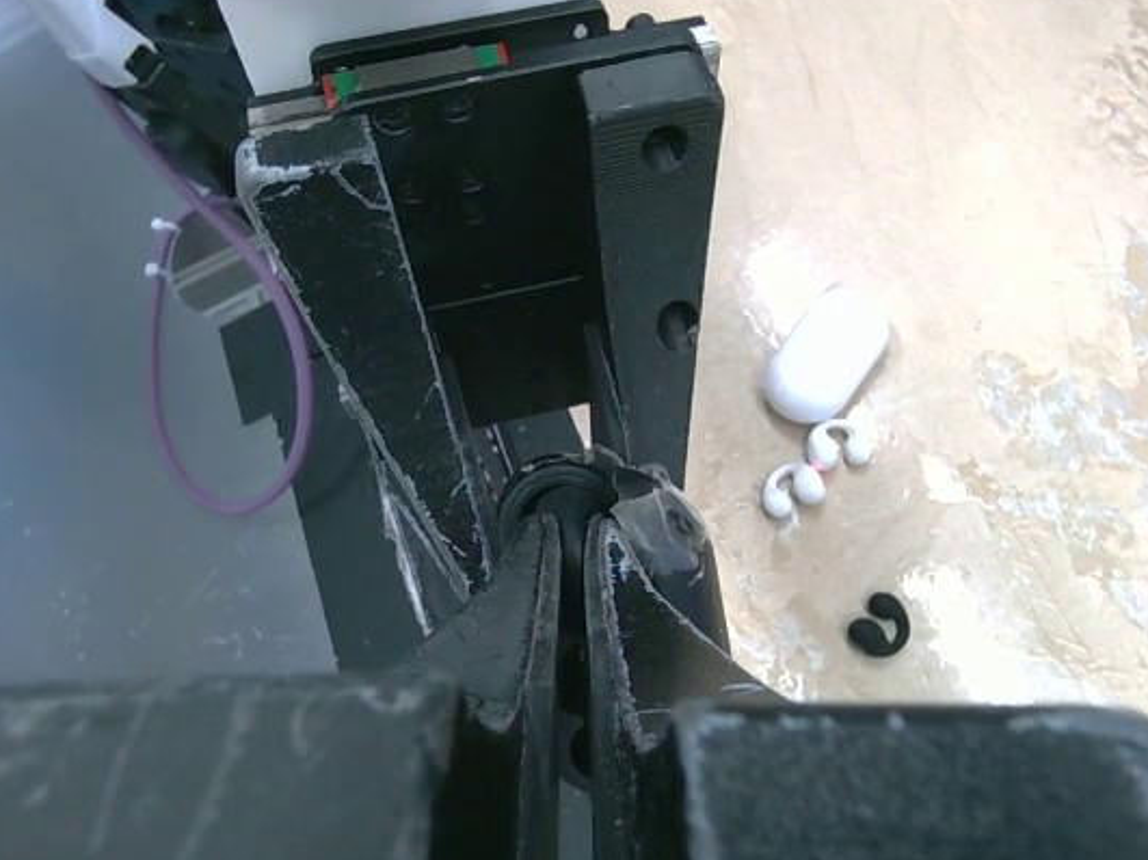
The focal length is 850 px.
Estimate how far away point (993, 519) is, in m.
0.360
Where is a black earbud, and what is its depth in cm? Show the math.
Location: (865, 634)
Endpoints: (864, 651), (900, 605)
Size in the image = √((900 − 864)² + (651 − 605)²) = 58 px
True size ≈ 2.4 cm
Distance from the camera = focal length × true size / size in the image = 850 × 2.4 / 58 = 35.2 cm
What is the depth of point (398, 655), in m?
0.401
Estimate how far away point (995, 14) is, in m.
0.429
